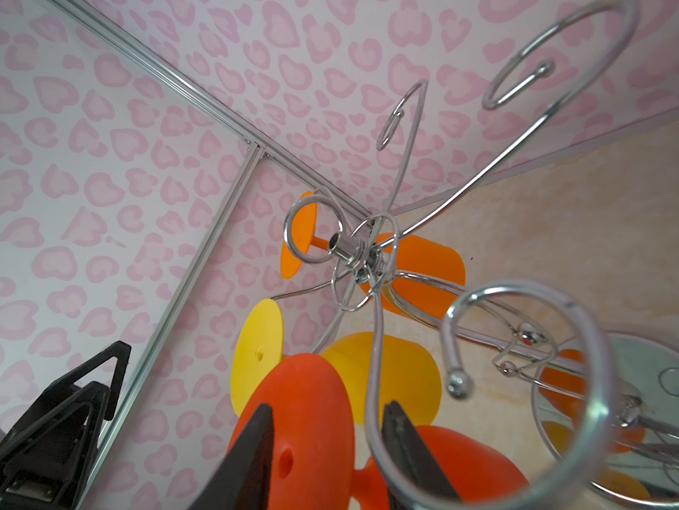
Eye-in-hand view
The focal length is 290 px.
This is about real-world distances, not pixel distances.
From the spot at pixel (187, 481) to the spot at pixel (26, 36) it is 96.0 cm.
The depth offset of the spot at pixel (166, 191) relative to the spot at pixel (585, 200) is 25.2 cm.
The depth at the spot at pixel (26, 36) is 55.2 cm.
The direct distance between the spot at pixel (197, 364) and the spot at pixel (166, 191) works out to 39.7 cm.
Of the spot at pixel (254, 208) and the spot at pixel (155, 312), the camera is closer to the spot at pixel (155, 312).
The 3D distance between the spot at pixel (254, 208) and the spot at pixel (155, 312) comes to 33.4 cm.
